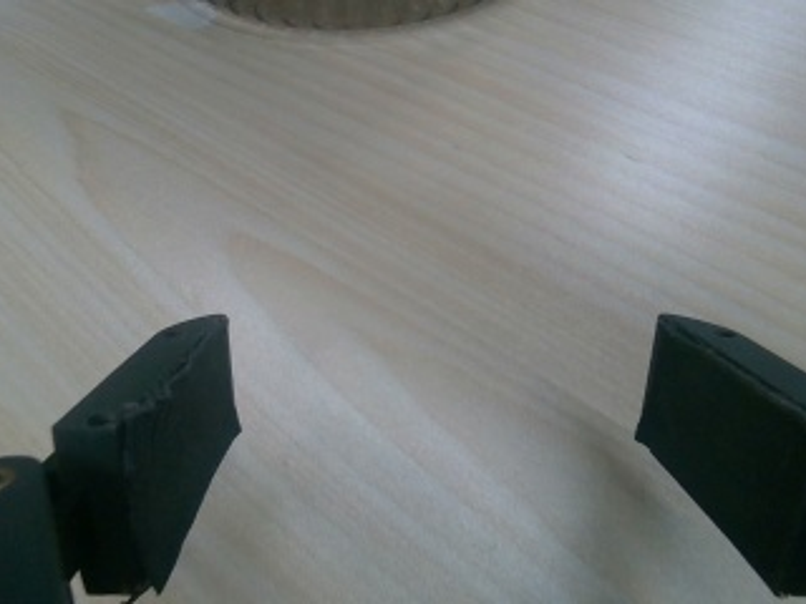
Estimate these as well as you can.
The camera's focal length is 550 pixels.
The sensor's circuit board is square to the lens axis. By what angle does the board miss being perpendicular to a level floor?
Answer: about 56°
